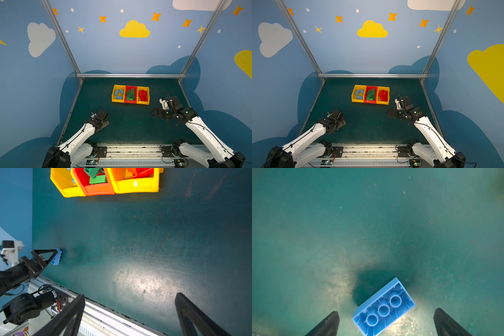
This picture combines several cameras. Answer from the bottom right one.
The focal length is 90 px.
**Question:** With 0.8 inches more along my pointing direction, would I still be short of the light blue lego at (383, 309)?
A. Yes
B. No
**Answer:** B

